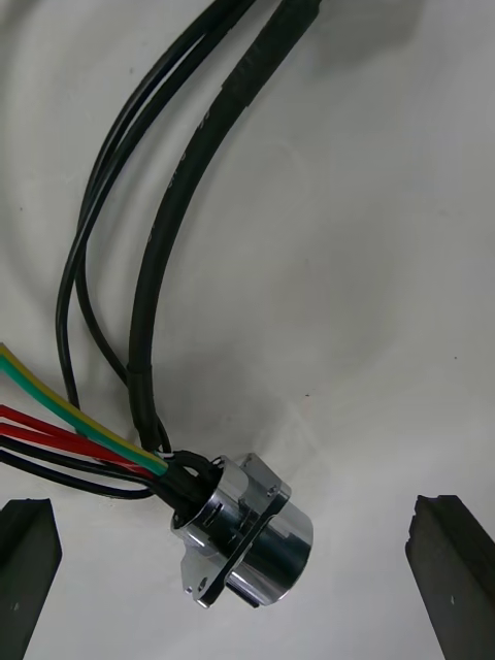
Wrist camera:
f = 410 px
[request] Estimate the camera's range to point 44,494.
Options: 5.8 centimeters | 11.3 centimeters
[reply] 11.3 centimeters
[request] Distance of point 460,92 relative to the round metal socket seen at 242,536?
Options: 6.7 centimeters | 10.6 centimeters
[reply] 10.6 centimeters
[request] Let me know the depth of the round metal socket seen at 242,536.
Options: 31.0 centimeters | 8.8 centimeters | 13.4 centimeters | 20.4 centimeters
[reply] 8.8 centimeters
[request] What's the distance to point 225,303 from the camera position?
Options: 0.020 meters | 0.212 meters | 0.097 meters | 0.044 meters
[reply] 0.097 meters
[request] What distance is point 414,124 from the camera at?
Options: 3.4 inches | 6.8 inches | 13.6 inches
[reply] 3.4 inches
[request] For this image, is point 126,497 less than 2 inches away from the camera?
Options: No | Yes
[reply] No
